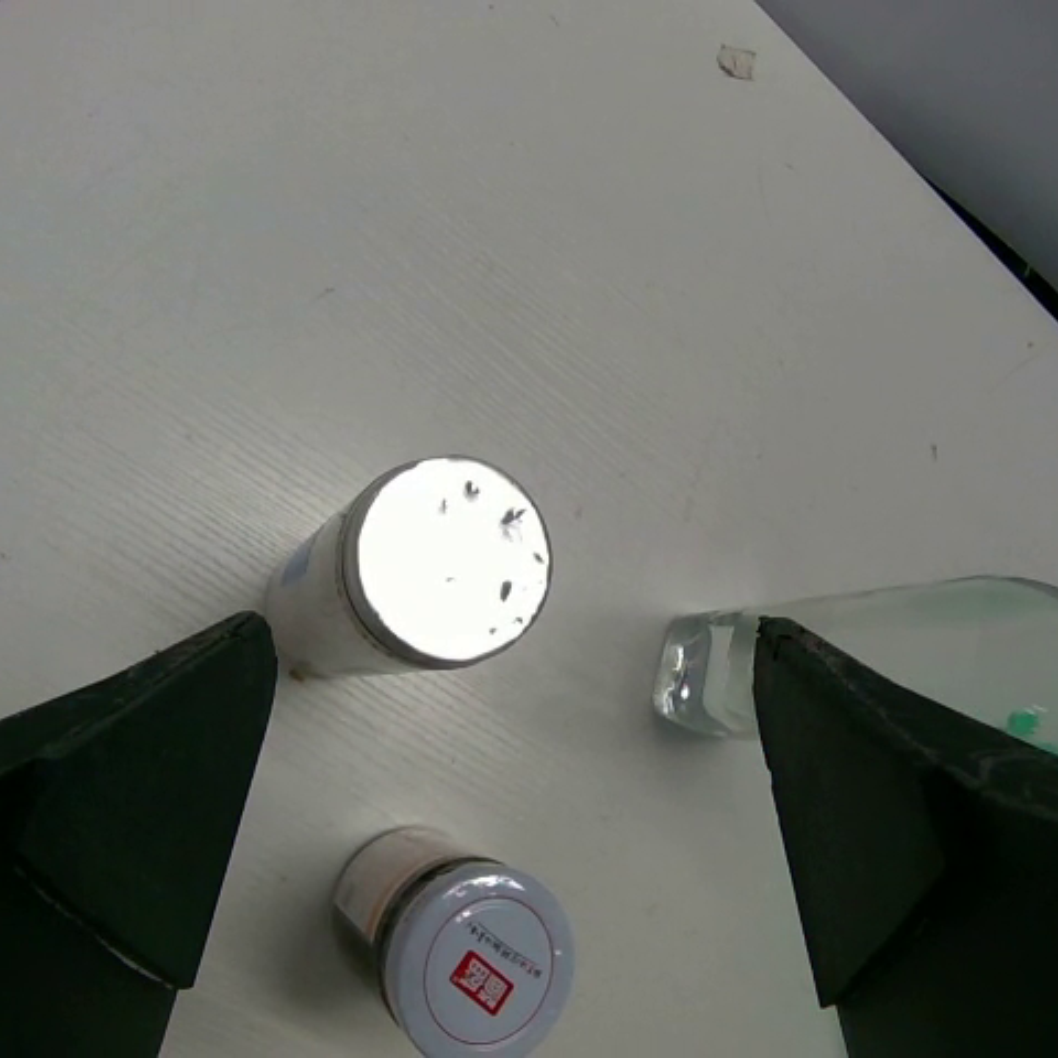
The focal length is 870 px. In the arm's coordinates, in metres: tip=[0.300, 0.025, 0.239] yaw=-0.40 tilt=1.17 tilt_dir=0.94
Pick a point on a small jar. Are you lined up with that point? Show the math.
Small jar: at (466, 937)
Where the gripper would land if lowered vertically: (265, 693)
Offset right in the picture ≈ 0.050 m
Offset up in the picture ≈ -0.079 m
Picture right, in the arm's axes = (cos(yaw), sin(yaw)) = (cos(-0.40), sin(-0.40)) = (0.921, -0.389)
Picture up, in the arm's axes = (-sin(yaw), cos(yaw)) = (0.389, 0.921)
Move = offset right · picture right + offset up · picture up = 0.050 · (0.921, -0.389) + (-0.079) · (0.389, 0.921) = (0.015, -0.092) m
New position = tip + move = (0.300, 0.025) + (0.015, -0.092) = (0.315, -0.067) m
Distance to move = √(0.015² + (-0.092)²) = 0.093 m
Lined up (within 0.02 m)? 0.093 ≥ 0.02, so no
